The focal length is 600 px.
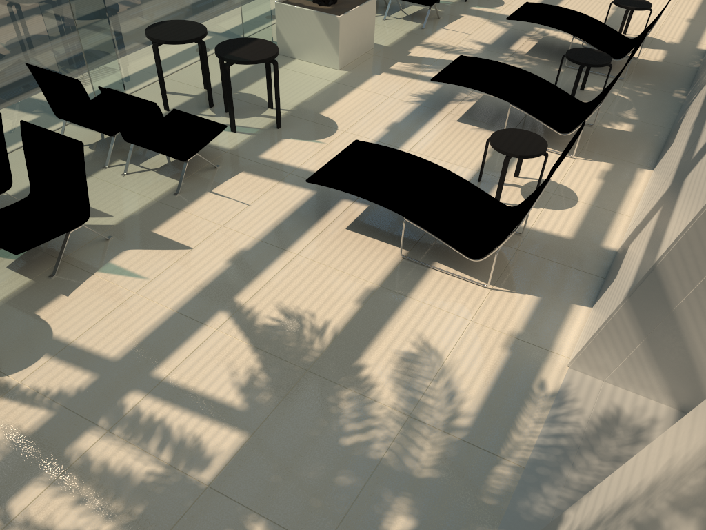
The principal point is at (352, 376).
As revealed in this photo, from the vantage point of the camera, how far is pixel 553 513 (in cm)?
364

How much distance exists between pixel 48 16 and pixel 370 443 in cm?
562

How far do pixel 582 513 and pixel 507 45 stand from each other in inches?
347

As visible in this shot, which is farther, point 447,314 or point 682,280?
point 447,314

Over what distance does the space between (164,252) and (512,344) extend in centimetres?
305

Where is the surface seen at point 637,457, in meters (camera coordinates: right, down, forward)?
(0.97, 0.27, 2.06)

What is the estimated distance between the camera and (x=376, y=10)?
32.3 feet

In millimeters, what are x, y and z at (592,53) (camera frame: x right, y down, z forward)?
(2976, -4014, 7466)

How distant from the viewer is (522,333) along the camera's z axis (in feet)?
15.5

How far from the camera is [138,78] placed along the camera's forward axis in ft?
24.2

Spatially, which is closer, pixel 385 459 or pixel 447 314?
pixel 385 459

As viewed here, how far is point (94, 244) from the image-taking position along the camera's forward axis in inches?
208

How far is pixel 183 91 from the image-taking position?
24.5ft

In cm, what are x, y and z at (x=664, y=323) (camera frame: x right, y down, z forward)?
(201, -34, 386)

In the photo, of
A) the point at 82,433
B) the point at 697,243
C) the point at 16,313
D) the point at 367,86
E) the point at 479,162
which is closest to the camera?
the point at 697,243

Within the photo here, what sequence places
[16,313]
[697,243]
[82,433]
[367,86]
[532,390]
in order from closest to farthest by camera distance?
1. [697,243]
2. [82,433]
3. [532,390]
4. [16,313]
5. [367,86]

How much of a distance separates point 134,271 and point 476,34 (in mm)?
7152

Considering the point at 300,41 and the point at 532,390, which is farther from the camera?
the point at 300,41

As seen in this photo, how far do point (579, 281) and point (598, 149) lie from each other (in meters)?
2.58

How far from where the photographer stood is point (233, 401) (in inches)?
163

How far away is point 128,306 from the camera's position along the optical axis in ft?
15.6

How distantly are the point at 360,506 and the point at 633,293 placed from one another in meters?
2.19

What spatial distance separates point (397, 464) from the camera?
384 cm
